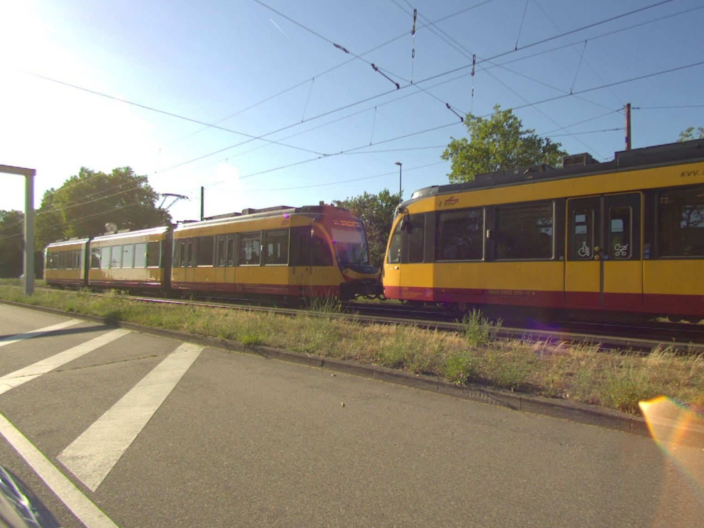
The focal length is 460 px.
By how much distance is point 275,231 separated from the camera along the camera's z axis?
1741cm

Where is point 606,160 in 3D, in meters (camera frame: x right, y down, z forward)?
(5.54, -2.19, 9.66)

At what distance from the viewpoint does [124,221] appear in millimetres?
74586

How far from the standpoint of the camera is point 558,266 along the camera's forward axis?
9930mm

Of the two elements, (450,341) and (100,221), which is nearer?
(450,341)

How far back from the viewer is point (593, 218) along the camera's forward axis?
31.2 feet

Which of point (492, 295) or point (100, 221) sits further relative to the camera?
point (100, 221)

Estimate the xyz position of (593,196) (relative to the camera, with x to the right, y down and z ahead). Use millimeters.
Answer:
(5173, -1411, 9497)

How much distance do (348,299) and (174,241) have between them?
487 inches

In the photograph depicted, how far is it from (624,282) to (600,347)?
1556 mm

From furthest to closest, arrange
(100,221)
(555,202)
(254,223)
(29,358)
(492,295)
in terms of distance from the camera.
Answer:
(100,221) → (254,223) → (492,295) → (555,202) → (29,358)

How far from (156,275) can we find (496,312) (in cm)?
1898

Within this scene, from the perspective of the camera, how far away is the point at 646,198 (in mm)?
8771

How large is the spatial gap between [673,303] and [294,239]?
11.8 m

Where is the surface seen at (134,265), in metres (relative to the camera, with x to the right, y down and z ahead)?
(-12.45, 0.07, 27.21)

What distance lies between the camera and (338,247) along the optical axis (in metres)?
17.0

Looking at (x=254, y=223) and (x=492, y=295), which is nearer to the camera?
(x=492, y=295)

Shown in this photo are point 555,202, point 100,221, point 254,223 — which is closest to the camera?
point 555,202

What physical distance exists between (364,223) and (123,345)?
8.35m

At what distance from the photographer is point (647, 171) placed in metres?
8.87

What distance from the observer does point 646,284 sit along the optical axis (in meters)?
8.70

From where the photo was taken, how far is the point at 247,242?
18632 millimetres

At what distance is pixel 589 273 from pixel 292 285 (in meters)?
10.1
